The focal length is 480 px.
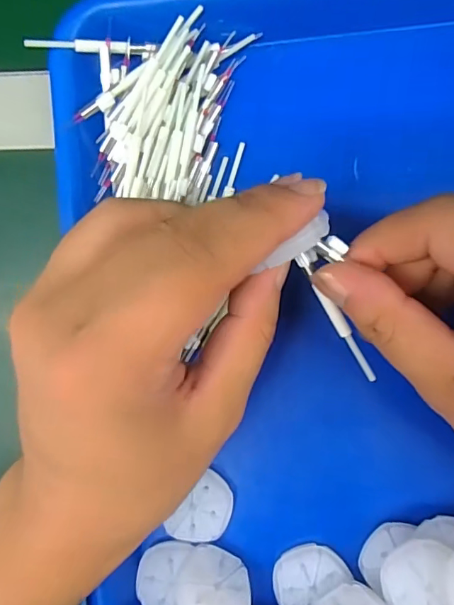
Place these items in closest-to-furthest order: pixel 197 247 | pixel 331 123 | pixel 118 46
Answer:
pixel 197 247
pixel 118 46
pixel 331 123

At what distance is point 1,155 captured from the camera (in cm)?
26.8

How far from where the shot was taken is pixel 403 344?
0.537ft

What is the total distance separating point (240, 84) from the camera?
23.6 centimetres

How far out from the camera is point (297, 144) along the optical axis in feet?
0.808

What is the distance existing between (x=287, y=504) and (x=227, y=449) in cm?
4.2

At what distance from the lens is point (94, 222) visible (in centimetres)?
16.5

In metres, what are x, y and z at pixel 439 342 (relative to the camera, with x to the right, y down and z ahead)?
(0.071, 0.013, 0.161)

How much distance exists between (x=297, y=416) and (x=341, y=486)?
0.135 ft

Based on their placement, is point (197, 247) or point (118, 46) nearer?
point (197, 247)

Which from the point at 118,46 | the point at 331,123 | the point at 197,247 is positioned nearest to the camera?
the point at 197,247

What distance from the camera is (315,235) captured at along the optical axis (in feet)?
0.524

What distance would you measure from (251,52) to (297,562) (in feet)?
0.826

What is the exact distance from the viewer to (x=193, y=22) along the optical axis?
0.217 m

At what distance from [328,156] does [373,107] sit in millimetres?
33

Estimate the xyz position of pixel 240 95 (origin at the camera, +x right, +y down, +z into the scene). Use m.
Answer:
(0.007, -0.102, 0.237)

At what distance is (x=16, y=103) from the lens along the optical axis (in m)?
0.274

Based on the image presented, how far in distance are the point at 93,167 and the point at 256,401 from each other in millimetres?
144

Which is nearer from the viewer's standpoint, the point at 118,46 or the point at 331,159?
the point at 118,46

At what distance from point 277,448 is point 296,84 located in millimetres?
188

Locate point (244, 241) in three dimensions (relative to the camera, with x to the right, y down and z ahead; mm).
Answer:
(5, -17, 137)

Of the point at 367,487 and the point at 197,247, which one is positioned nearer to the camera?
the point at 197,247

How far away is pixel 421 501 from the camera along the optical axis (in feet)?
0.767
